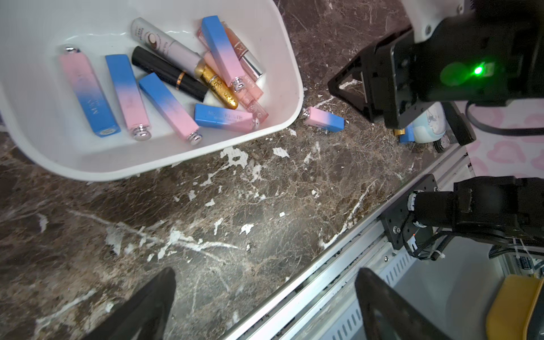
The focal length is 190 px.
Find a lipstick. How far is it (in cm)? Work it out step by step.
Position in the image: (161, 97)
Edges: (163, 116), (179, 103)
Span in pixels = √((179 − 163)² + (116 − 103)²) = 21 px
Actual span ≈ 2.2 cm
Distance from the camera = focal length × actual span / span in pixels = 190 × 2.2 / 21 = 19.9 cm
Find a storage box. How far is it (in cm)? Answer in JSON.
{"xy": [51, 133], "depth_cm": 15.5}
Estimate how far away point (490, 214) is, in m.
0.271
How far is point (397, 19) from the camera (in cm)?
45.9
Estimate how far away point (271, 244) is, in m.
0.258
